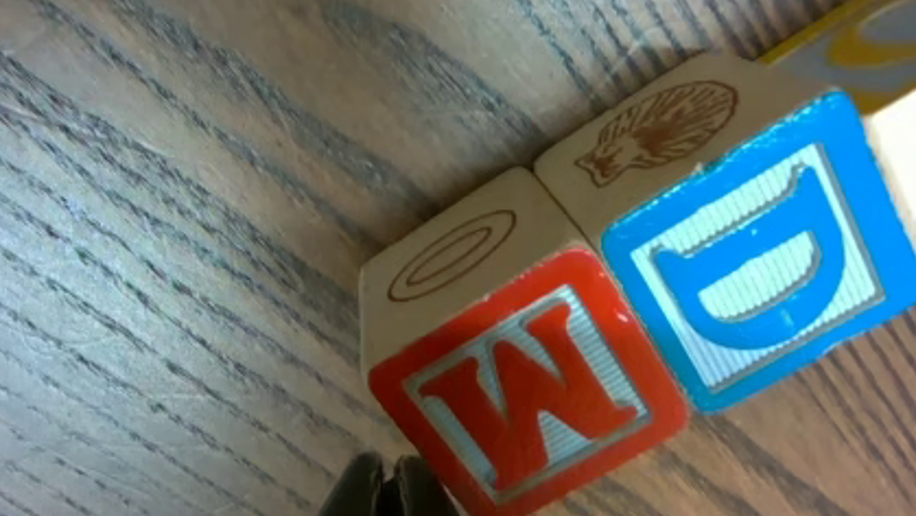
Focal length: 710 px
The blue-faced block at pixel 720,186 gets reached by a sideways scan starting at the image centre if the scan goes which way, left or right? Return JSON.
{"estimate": "right"}
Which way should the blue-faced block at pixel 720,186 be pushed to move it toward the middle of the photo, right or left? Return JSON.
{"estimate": "left"}
